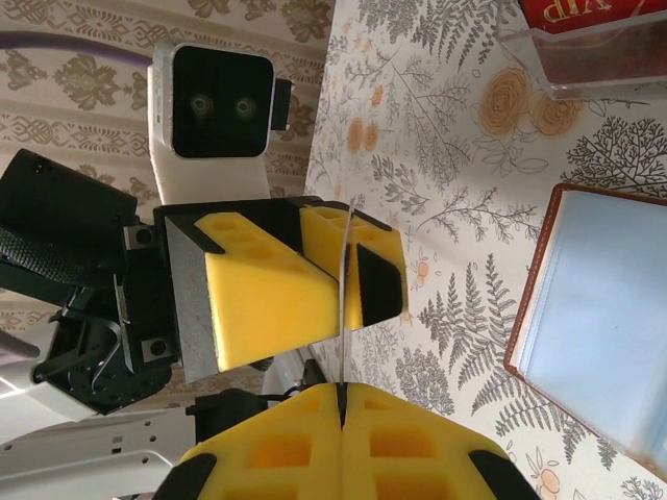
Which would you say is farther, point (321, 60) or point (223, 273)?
point (321, 60)

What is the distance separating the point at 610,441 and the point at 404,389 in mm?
176

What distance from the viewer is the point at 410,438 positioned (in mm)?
71

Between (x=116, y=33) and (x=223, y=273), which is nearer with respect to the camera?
(x=223, y=273)

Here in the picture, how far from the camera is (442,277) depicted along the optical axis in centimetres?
29.2

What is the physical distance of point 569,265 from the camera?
18.6cm

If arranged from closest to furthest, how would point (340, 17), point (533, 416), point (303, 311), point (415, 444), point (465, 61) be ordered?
point (415, 444) → point (303, 311) → point (533, 416) → point (465, 61) → point (340, 17)

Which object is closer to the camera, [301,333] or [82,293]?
[301,333]

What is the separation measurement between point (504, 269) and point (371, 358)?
0.185 meters

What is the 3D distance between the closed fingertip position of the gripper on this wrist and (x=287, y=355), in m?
0.551

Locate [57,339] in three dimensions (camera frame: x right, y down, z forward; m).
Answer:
(-0.180, 0.058, 0.260)

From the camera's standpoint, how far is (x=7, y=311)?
0.537 metres

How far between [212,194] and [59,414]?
198mm

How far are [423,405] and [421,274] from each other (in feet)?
0.323

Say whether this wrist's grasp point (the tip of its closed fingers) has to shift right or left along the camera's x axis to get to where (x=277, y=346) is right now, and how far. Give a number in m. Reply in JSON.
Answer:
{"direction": "left", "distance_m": 0.017}

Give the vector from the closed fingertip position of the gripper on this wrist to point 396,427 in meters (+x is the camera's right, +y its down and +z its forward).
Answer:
(0.009, -0.005, -0.023)

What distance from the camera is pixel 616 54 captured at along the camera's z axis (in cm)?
15.8

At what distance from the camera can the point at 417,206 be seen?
1.065 ft

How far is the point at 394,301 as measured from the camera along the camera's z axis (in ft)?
0.416

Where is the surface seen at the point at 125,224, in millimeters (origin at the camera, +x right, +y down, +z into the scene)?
(-111, -13, 212)

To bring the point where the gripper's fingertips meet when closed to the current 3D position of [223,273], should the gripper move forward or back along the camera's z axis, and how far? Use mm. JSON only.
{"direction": "forward", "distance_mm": 17}

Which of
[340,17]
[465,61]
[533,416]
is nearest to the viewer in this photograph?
[533,416]

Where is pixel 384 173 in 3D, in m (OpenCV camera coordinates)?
(0.044, -0.071, 0.379)

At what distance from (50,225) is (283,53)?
478 millimetres

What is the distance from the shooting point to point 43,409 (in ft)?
0.828

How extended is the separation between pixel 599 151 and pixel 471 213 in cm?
8.8

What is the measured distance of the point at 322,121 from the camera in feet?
1.772
